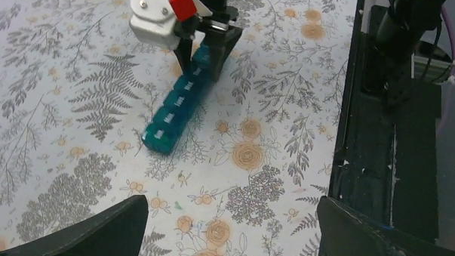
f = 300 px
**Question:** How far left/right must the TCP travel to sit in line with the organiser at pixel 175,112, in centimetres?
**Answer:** left by 7.7

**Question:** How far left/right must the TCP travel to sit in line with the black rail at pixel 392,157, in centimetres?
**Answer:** right by 20.5

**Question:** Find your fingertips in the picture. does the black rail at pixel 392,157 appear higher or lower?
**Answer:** higher

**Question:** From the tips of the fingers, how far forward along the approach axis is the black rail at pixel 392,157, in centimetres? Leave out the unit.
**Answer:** 17.5

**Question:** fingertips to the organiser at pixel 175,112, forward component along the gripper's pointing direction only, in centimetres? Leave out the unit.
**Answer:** 21.3

